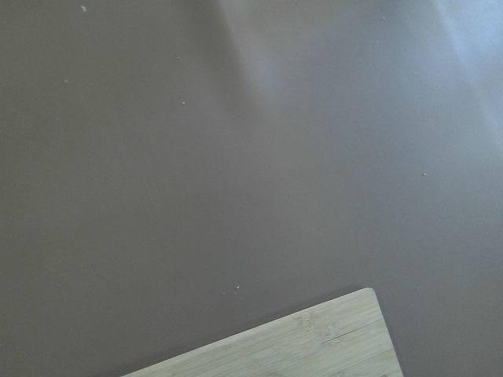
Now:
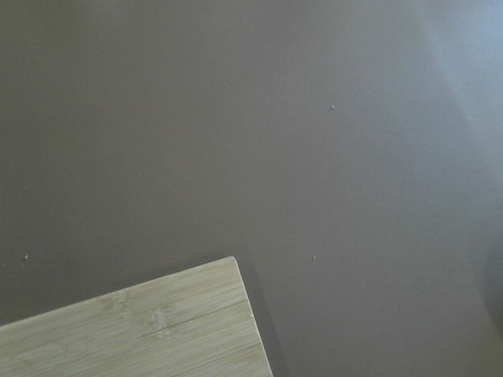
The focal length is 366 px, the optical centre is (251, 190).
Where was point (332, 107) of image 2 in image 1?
[423, 175]
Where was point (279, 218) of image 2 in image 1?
[393, 259]
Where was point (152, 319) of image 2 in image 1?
[327, 331]
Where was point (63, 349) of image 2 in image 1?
[275, 352]
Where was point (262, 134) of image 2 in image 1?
[379, 196]
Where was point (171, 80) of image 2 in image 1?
[316, 155]
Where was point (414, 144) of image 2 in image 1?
[478, 203]
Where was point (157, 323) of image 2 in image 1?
[330, 334]
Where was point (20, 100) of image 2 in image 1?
[220, 172]
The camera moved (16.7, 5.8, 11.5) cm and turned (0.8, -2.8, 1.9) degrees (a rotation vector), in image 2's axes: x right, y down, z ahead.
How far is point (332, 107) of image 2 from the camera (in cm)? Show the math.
In image 1: (423, 175)
Lens distortion: small
Corrected for the turn = (423, 175) rotated by (-0.8, 2.8, -1.9) degrees = (445, 174)
Shift in x = 445 − 332 = 113 px
Pixels from centre = 445 − 251 = 194 px
Depth = (focal length × move right − pixels from centre × move ahead) ÷ shift = (366 × 16.7 − 194 × 11.5) ÷ 113 = (6112.2 − 2231) ÷ 113 = 3881.2 ÷ 113 = 34.3 cm
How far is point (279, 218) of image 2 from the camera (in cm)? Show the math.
In image 1: (393, 259)
Lens distortion: small
Corrected for the turn = (393, 259) rotated by (-0.8, 2.8, -1.9) degrees = (417, 261)
Shift in x = 417 − 279 = 138 px
Pixels from centre = 417 − 251 = 166 px
Depth = (focal length × move right − pixels from centre × move ahead) ÷ shift = (366 × 16.7 − 166 × 11.5) ÷ 138 = (6112.2 − 1909) ÷ 138 = 4203.2 ÷ 138 = 30.5 cm
